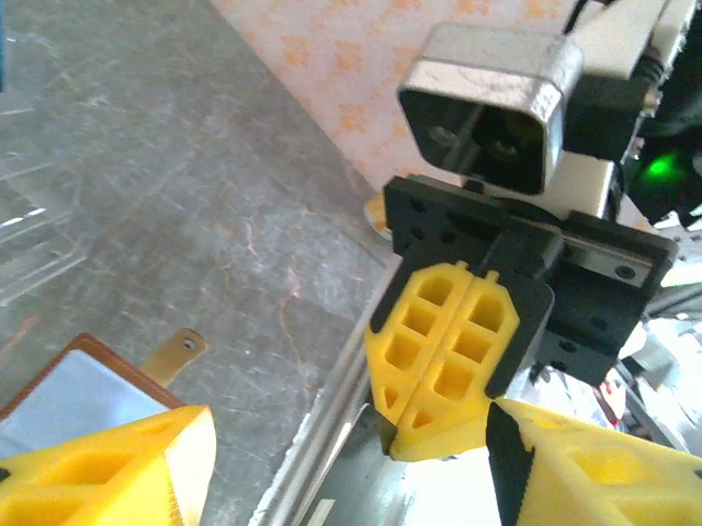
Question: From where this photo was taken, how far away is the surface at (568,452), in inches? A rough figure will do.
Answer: 3 inches

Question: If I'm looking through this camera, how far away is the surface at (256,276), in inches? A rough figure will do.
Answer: 16 inches

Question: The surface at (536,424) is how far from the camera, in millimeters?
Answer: 78 millimeters

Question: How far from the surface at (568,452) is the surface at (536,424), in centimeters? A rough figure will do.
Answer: 1 centimeter

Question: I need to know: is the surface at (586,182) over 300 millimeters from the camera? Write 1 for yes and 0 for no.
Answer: 0

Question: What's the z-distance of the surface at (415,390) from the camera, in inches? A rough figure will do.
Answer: 5 inches

